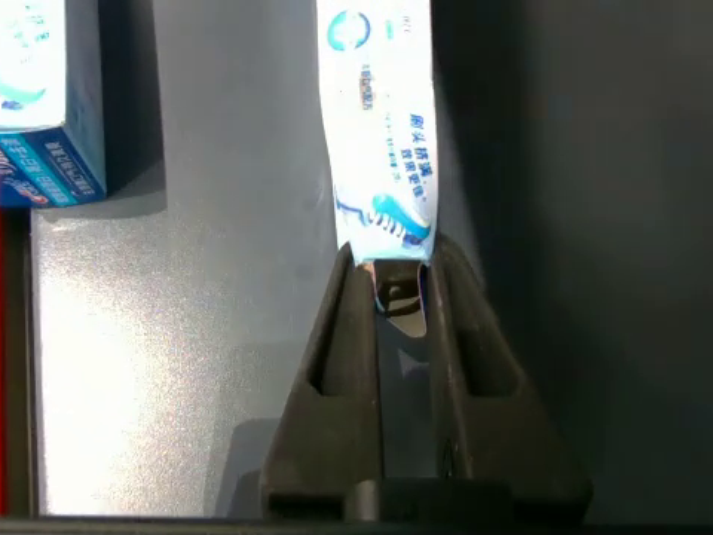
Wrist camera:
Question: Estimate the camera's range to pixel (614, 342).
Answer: Approx. 17.2 centimeters.

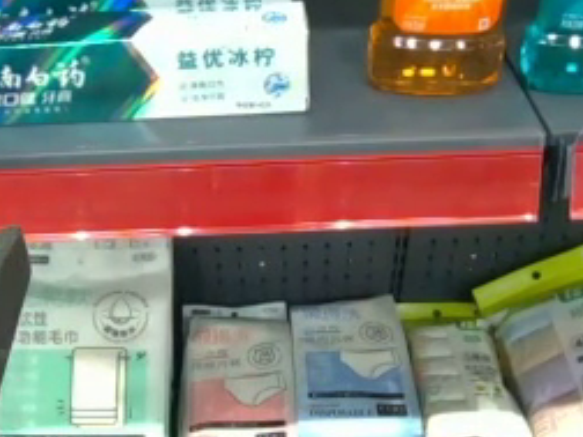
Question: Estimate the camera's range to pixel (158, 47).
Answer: Approx. 39.5 centimeters.

